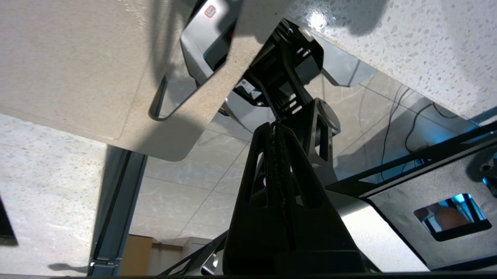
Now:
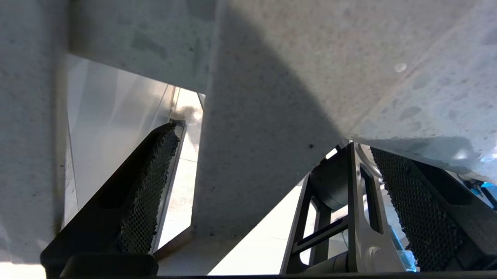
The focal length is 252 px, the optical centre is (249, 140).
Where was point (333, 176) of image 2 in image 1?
[296, 125]
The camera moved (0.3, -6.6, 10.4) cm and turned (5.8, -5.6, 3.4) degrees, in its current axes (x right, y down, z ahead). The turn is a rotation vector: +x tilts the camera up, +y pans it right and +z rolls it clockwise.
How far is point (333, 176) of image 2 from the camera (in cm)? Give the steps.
In image 1: (296, 125)
Lens distortion: small
With the camera's turn undone = (296, 125) rotated by (-5.8, 5.6, -3.4) degrees = (322, 147)
Shift in y = 147 - 176 = -29 px
Pixels from centre = 147 - 140 = 7 px
Depth = (focal length * move down - pixels from centre * move ahead) / shift = (252 * (-6.6) - 7 * 10.4) / (-29) = (-1663.2 - 72.8) / (-29) = -1736 / (-29) = 59.9 cm
